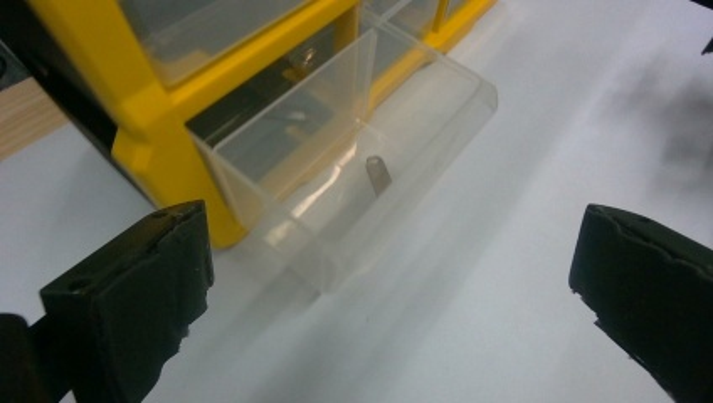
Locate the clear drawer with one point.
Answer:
(353, 158)

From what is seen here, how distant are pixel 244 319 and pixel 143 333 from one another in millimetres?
163

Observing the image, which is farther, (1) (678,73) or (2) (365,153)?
(1) (678,73)

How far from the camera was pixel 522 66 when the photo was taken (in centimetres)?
34.1

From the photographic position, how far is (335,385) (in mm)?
202

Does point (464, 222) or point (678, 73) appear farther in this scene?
point (678, 73)

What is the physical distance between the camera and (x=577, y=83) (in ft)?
1.099

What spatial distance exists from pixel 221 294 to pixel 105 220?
97 mm

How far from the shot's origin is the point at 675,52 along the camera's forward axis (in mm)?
365

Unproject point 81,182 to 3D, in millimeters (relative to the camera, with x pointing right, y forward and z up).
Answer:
(-192, 253, 14)

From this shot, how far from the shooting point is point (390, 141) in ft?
0.881

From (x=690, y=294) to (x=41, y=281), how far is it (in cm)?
29.5

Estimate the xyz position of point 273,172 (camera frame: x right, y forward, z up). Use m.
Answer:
(-0.046, 0.202, 0.017)

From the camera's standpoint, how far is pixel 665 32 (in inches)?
14.96

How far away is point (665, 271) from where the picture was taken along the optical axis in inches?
2.55

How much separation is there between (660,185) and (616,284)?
281 millimetres

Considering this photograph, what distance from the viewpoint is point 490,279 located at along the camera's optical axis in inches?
9.37
